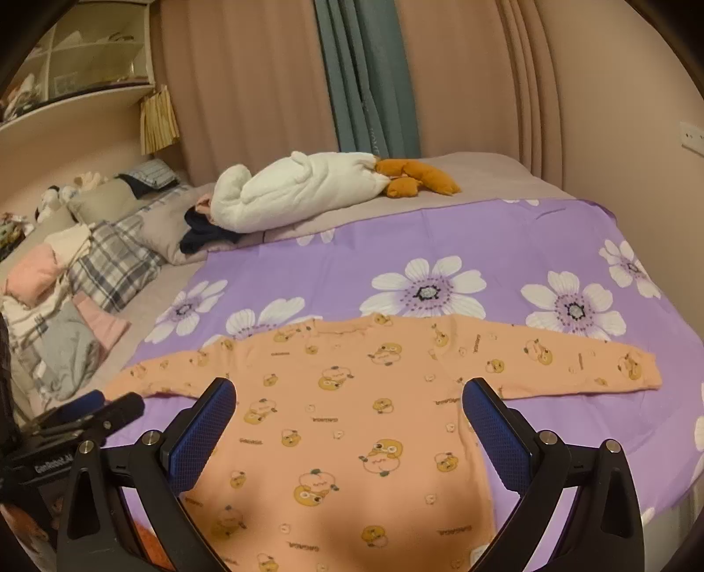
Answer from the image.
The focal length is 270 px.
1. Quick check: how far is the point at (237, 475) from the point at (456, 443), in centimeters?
About 26.1 cm
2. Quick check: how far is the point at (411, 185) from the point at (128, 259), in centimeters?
About 104.8 cm
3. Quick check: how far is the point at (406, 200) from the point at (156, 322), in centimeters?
About 77.4 cm
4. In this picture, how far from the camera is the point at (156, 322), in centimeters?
About 58.8 cm
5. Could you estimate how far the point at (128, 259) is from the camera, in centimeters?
About 75.7 cm
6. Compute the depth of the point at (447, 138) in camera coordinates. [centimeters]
About 115.7 cm
